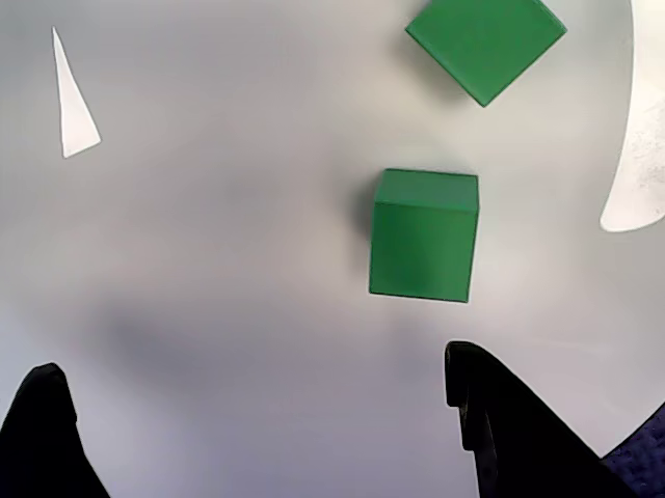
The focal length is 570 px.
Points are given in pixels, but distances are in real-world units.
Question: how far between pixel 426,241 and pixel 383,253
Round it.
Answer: 1 centimeter

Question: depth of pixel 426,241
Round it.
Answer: 12 centimeters

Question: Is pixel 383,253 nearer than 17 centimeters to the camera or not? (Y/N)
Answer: Y

